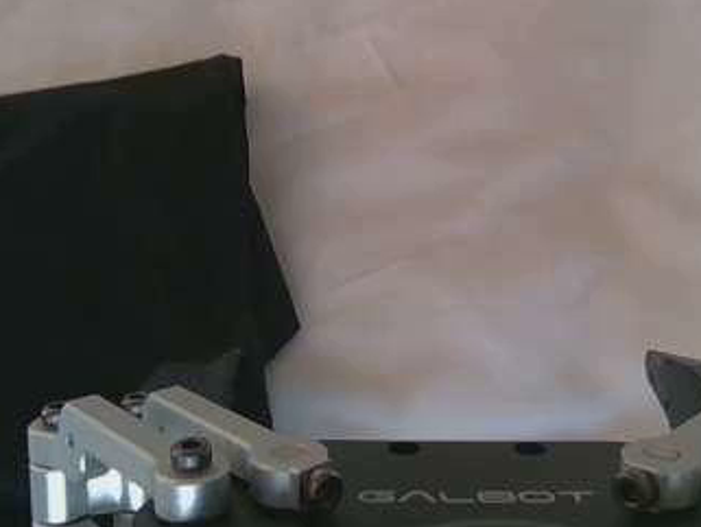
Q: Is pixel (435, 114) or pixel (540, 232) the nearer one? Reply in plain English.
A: Pixel (540, 232) is closer.
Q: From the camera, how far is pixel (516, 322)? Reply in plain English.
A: 0.240 m from the camera.
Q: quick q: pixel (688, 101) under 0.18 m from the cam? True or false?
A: false
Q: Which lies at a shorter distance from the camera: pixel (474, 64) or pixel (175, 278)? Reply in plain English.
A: Pixel (175, 278) is the nearer one.
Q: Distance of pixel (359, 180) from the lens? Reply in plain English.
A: Estimated at 0.288 m.
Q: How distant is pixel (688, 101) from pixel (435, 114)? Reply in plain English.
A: roughly 0.086 m
